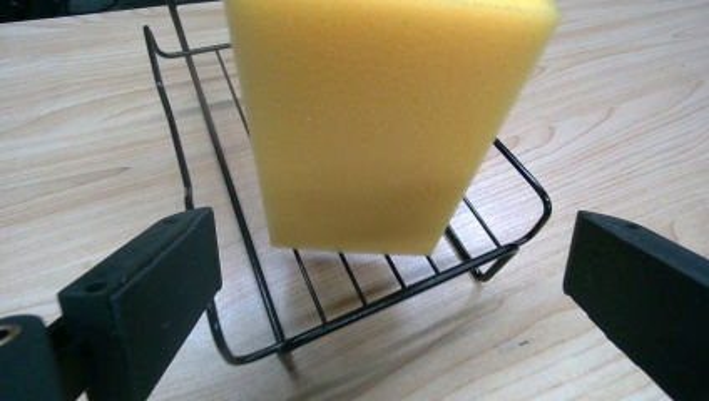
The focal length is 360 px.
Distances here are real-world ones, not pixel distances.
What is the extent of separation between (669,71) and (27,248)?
1.636 ft

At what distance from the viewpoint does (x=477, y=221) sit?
0.21m

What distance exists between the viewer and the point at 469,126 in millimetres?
98

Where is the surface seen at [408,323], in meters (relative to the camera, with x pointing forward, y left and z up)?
(0.178, -0.027, -0.060)

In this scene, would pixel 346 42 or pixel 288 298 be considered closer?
pixel 346 42

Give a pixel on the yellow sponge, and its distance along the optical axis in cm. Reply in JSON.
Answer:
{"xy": [385, 117], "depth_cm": 9.6}

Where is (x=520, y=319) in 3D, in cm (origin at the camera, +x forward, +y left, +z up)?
(18.4, -8.5, -6.1)

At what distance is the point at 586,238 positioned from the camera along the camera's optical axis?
0.09 m

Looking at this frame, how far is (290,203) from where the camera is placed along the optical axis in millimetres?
126

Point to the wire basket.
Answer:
(253, 251)

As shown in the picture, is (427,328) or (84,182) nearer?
(427,328)

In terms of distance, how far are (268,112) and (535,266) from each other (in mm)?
175

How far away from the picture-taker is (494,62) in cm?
8.3

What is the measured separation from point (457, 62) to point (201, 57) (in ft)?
0.82

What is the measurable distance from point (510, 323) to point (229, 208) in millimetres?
162

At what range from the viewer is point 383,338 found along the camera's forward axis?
17.3 cm

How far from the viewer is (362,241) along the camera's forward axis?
144 millimetres

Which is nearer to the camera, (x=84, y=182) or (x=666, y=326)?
(x=666, y=326)

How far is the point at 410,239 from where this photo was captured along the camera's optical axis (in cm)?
14.3
